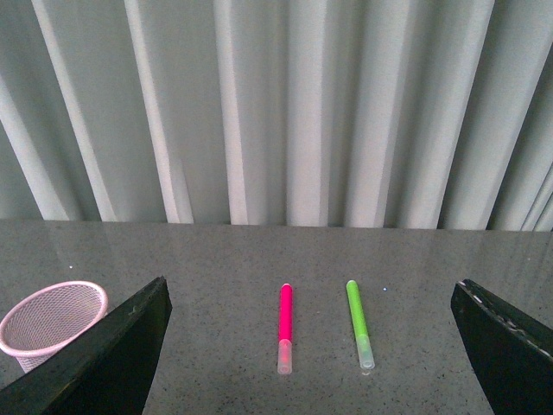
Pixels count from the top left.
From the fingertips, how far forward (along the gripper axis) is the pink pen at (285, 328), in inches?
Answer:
8 in
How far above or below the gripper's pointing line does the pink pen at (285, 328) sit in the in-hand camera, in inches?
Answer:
10 in down
